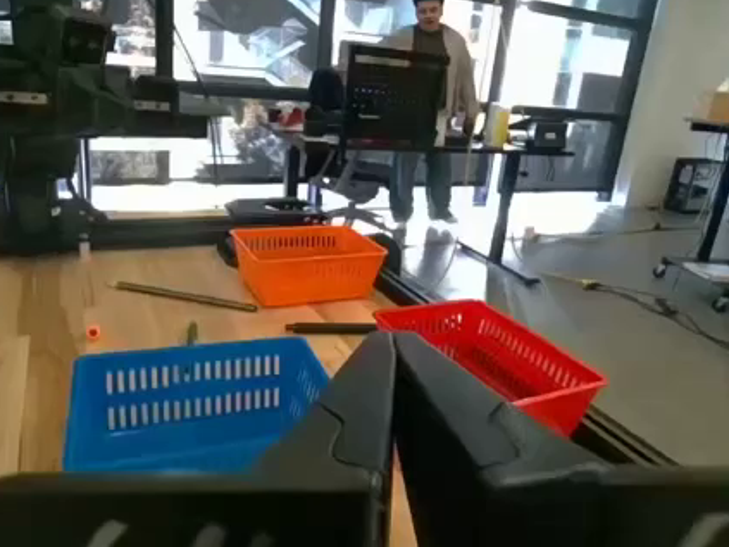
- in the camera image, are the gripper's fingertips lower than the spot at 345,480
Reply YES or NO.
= NO.
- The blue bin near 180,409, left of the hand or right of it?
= left
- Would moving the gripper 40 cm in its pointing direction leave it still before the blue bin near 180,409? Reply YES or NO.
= NO.
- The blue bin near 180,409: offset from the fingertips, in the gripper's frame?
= 12.1 cm left / 17.0 cm down / 21.8 cm forward.
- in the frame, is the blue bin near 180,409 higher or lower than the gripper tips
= Lower.
